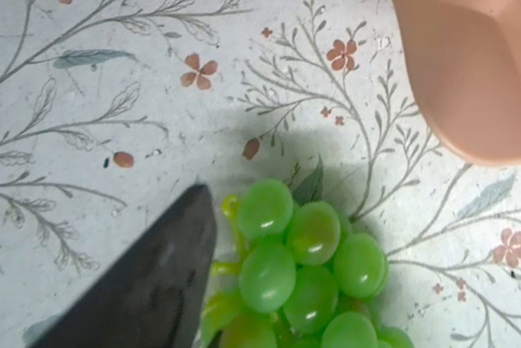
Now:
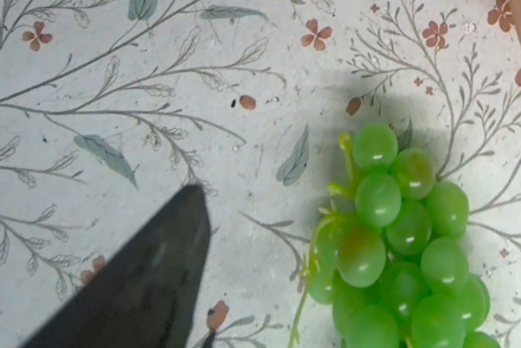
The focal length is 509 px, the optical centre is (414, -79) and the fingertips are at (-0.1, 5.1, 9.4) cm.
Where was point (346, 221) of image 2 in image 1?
[230, 308]
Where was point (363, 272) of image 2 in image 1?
out of view
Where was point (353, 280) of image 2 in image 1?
out of view
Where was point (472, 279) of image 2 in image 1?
[389, 340]
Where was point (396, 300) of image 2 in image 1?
out of view
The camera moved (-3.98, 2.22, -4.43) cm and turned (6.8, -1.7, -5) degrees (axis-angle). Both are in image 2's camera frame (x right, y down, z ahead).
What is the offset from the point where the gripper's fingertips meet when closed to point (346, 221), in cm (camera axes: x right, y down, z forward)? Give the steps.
In image 1: (230, 308)
Lens distortion: small
With the camera's turn undone = (230, 308) rotated by (-6.8, 1.7, 5) degrees = (190, 388)
Shift in y = 388 - 221 = 167 px
Pixels from centre = 388 - (-79) = 467 px
Depth = (focal length * move down - pixels from centre * move ahead) / shift = (509 * 2.22 - 467 * (-4.43)) / 167 = (1129.98 - (-2068.81)) / 167 = 3198.79 / 167 = 19.2 cm
Right of the camera ≈ -2.6 cm
Down from the camera ≈ 10.6 cm
Offset = (right, down, depth) - fingertips = (-2.6, 10.6, 19.2) - (-0.1, 5.1, 9.4) = (-2.5, 5.5, 9.8) cm
Between the fingers? no
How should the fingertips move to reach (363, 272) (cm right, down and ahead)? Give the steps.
In image 1: out of view, so can't triangulate
Depth by eye ≈ 18.2 cm
Right of the camera ≈ -1.8 cm
Down from the camera ≈ 11.7 cm
Offset = (right, down, depth) - fingertips = (-1.8, 11.7, 18.2) - (-0.1, 5.1, 9.4) = (-1.7, 6.6, 8.8) cm
Between the fingers? no
